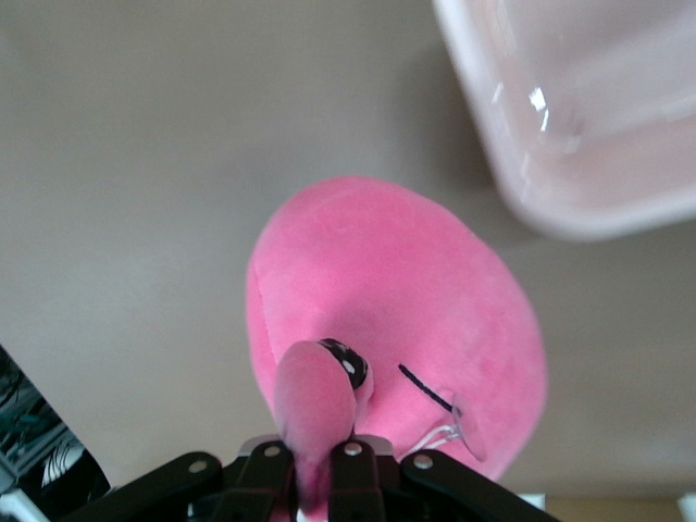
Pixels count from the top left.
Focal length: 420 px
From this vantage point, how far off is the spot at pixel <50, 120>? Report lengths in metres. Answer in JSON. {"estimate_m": 0.574}
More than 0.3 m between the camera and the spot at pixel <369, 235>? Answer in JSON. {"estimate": false}
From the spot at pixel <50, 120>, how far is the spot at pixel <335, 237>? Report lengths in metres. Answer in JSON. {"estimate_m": 0.555}
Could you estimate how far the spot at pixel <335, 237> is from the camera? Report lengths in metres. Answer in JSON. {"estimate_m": 0.241}
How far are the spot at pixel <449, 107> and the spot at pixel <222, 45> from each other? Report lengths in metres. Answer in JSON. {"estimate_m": 0.255}
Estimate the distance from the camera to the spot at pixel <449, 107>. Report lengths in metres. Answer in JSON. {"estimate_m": 0.411}
